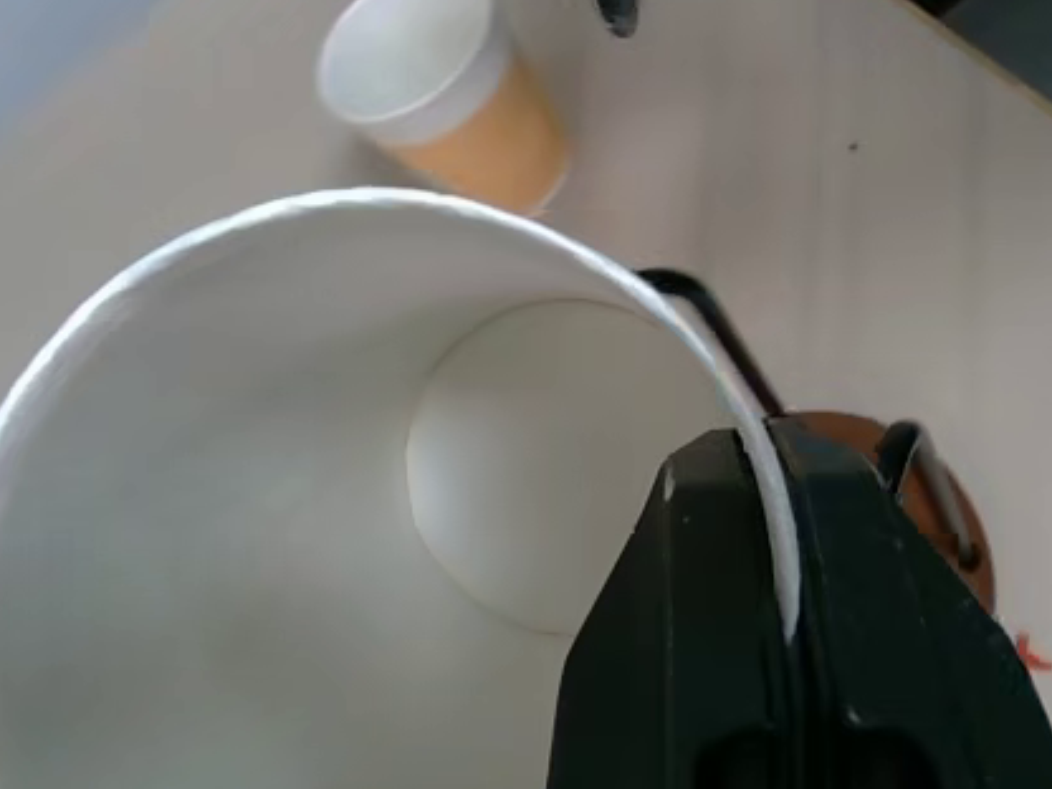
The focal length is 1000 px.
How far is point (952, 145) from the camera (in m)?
0.34
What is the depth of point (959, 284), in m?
0.32
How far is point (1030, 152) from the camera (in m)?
0.33
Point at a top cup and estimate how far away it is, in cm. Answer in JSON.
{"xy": [446, 102], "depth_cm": 32.1}
